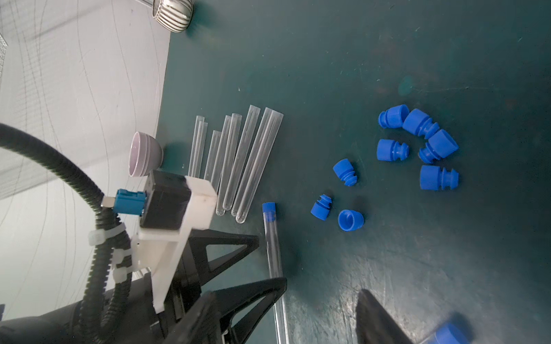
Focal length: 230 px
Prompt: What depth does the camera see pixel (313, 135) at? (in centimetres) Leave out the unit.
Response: 25.4

